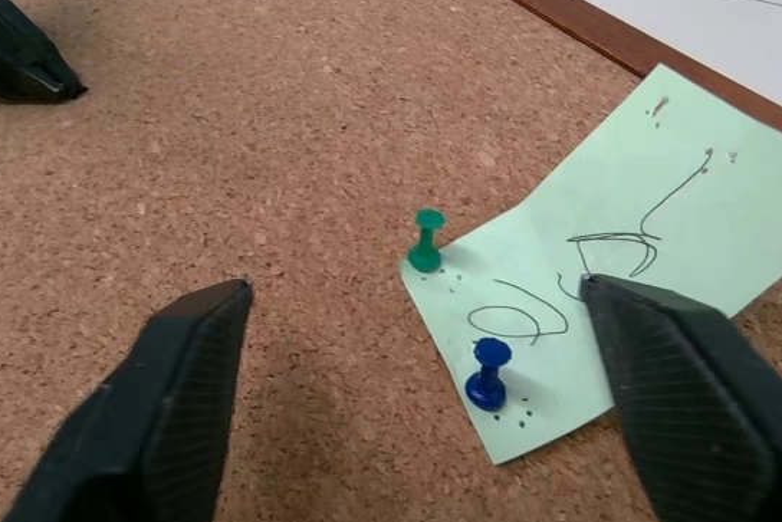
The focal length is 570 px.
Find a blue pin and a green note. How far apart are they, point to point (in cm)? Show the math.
Blue pin: pixel (488, 371), depth ≈ 10.2 cm
Green note: pixel (657, 207), depth ≈ 11.7 cm
Difference in the image plane ≈ 4.9 cm
Depth difference = 11.7 − 10.2 = 1.5 cm
Total distance = √(difference in the image plane² + depth difference²) = √(4.9² + 1.5²) = 5.1 cm
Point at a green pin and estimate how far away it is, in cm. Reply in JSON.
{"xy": [426, 240], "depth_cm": 12.6}
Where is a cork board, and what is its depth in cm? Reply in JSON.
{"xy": [199, 158], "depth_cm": 16.1}
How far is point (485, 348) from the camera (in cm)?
10.2
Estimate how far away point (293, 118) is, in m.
0.171
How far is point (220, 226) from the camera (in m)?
0.143
